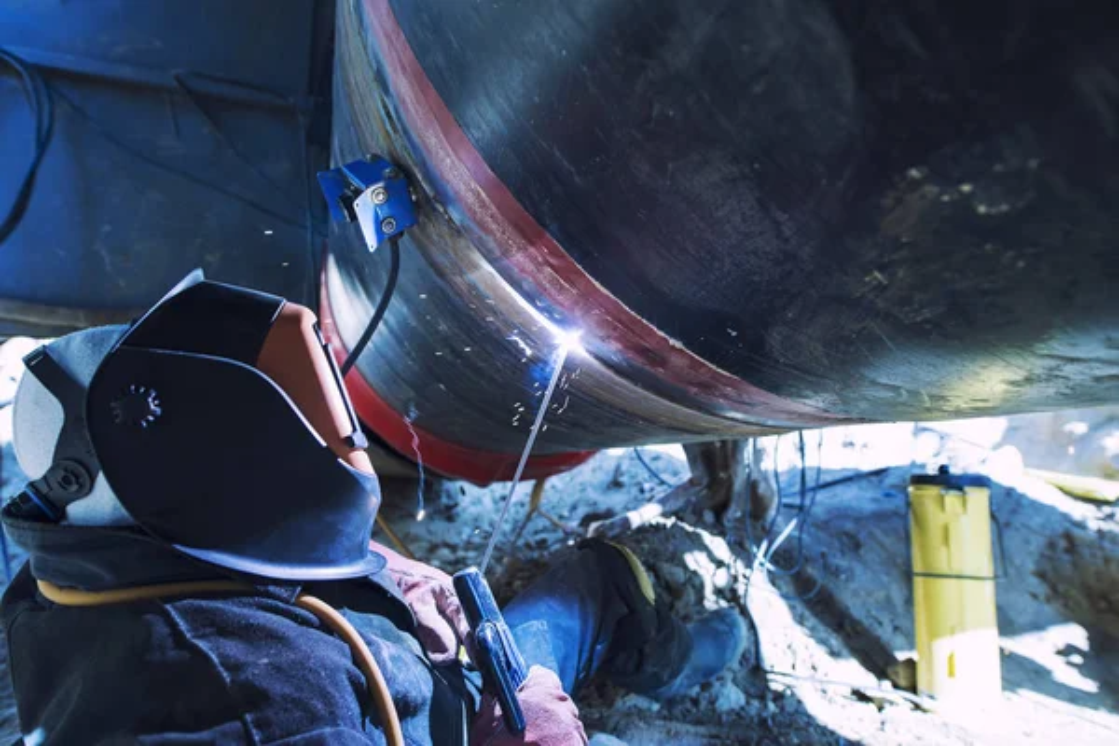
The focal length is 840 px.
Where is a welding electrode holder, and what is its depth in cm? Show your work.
Pixel: (493, 644)
Endpoints: (467, 567), (523, 732)
Apparent size = √((523 - 467)² + (732 - 567)²) = 174 px
Physical size ≈ 17.1 cm
Depth = focal length · physical size / apparent size = 840 · 17.1 / 174 = 82.6 cm
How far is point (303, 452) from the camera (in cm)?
70.0
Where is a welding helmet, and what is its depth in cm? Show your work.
Pixel: (204, 435)
Endpoints: (21, 383), (379, 487)
Apparent size = √((379 - 21)² + (487 - 383)²) = 373 px
Physical size ≈ 30.5 cm
Depth = focal length · physical size / apparent size = 840 · 30.5 / 373 = 68.7 cm
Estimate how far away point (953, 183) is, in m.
0.459
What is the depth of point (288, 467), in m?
0.698
